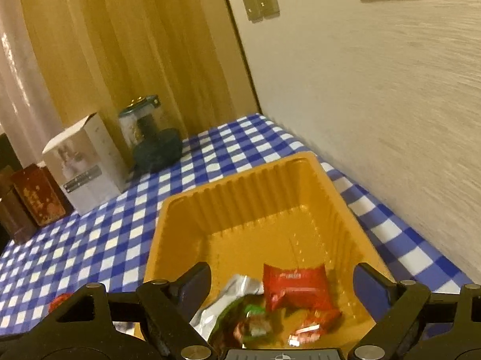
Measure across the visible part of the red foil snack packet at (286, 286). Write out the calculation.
Real size ≈ 6.0 cm
Edges: (263, 287), (328, 286)
Apparent size = √((328 - 263)² + (287 - 286)²) = 65 px
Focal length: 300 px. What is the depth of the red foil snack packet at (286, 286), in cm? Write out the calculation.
Distance = focal length · real size / apparent size = 300 · 6.0 / 65 = 27.7 cm
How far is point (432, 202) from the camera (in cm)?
26.6
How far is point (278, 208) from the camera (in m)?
0.402
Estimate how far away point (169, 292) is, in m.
0.093
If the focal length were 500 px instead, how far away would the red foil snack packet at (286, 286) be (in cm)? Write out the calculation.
Distance = focal length · real size / apparent size = 500 · 6.0 / 65 = 46.2 cm
